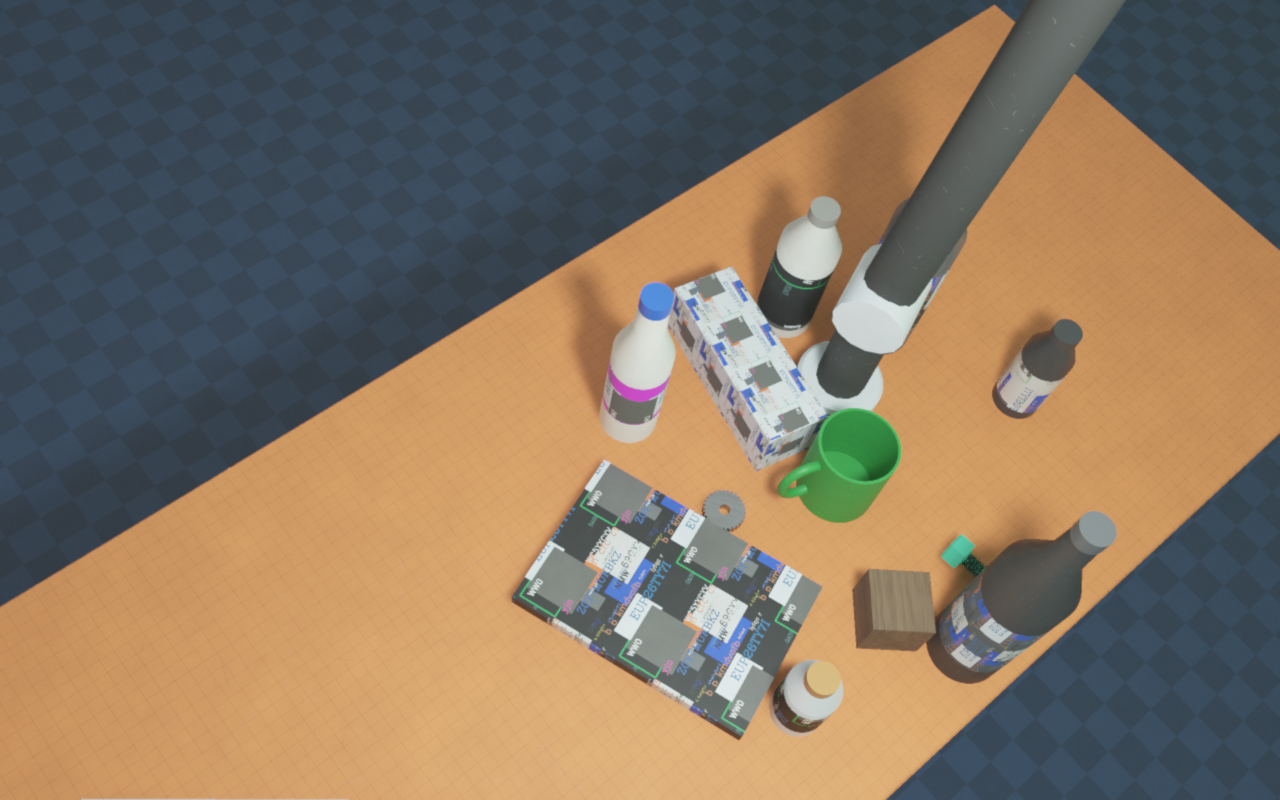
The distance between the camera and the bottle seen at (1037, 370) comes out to 1.28 m.
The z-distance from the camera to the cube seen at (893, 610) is 1.18 m.
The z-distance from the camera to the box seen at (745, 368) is 1.27 m.
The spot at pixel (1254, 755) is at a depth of 1.90 m.
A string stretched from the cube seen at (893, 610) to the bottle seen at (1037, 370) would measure 0.30 m.
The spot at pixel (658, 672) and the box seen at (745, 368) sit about 0.32 m from each other.
